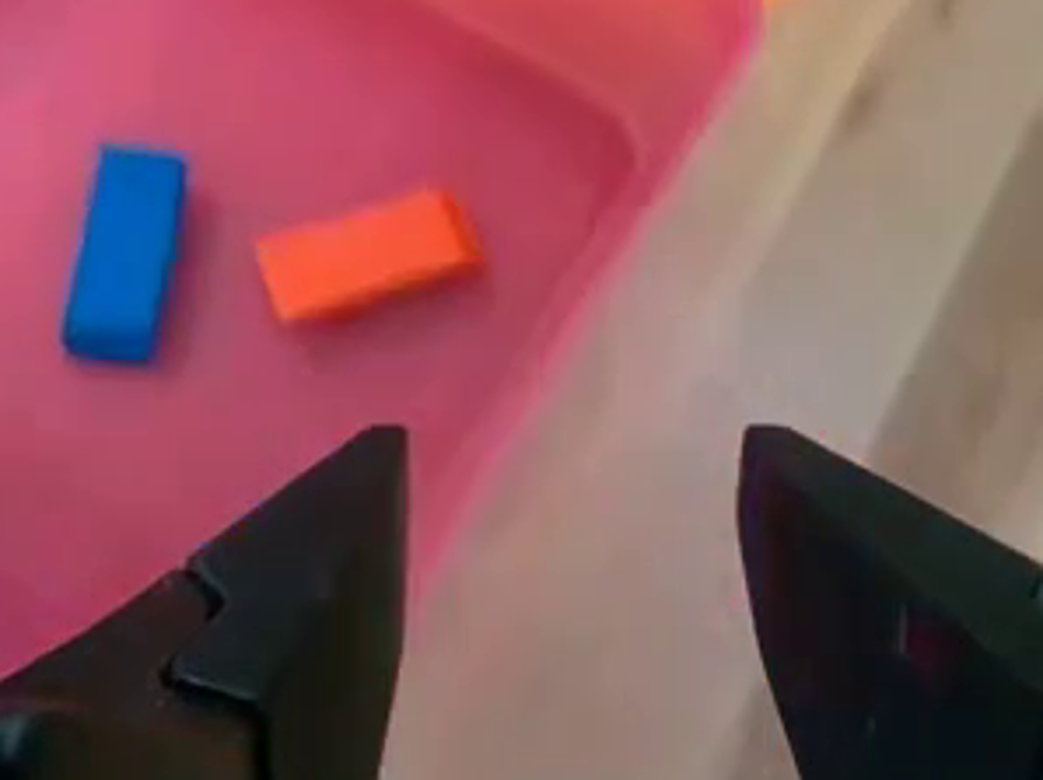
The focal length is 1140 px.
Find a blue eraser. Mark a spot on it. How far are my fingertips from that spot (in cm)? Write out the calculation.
Where the fingertips would meet: at (596, 484), depth ≈ 11.0 cm
Blue eraser: at (113, 316), depth ≈ 25.1 cm
Forward = object depth - fingertip depth = 25.1 - 11.0 = 14.1 cm
Right of the fingertips ≈ -9.4 cm
Down from the fingertips ≈ -1.2 cm
Total distance = √(forward² + right² + down²) = √(14.1² + (-9.4)² + (-1.2)²) = 17.0 cm
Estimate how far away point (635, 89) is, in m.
0.278
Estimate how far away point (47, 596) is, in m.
0.242
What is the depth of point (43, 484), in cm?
24.9
